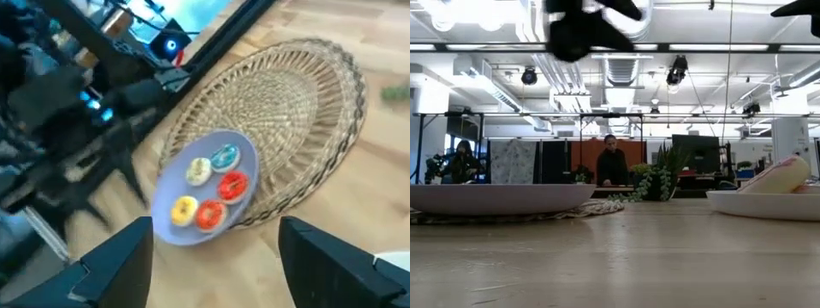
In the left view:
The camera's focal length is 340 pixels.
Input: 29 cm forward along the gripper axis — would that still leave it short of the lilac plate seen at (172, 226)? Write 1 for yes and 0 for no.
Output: 1
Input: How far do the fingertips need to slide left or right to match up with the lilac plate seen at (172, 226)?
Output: 4.1 cm left
